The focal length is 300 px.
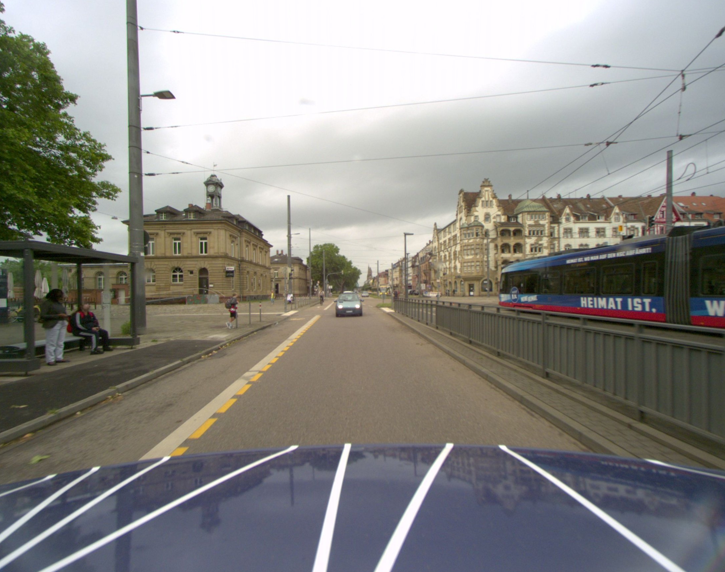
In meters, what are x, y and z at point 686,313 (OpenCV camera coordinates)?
(10.32, 0.89, 10.17)

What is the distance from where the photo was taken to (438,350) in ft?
25.3

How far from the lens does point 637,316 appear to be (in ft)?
38.4

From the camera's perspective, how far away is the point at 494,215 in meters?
66.9

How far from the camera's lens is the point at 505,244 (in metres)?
65.1

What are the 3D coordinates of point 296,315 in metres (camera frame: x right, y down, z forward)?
(-4.92, 2.15, 21.79)

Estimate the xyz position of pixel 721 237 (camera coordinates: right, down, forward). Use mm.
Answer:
(10285, -1386, 9237)

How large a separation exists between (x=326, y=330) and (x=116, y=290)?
37.7 meters

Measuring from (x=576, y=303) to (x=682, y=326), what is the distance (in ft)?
15.1

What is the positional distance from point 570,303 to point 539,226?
58118 mm

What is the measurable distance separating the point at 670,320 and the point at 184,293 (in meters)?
41.2

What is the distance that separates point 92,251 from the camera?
63.4 ft

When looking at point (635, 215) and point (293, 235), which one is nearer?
point (293, 235)

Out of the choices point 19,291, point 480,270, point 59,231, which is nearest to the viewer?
point 19,291

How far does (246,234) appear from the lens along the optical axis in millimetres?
42673

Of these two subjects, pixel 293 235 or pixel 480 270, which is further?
pixel 480 270

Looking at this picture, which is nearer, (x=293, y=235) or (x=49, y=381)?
(x=49, y=381)

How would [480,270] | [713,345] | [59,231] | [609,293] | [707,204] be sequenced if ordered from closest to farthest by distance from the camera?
1. [713,345]
2. [609,293]
3. [59,231]
4. [480,270]
5. [707,204]

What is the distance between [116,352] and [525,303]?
2011cm

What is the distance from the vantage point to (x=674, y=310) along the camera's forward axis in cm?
1044

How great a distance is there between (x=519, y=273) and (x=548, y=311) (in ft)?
12.0

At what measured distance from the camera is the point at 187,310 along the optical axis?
87.2 ft

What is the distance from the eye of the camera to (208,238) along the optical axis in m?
36.4
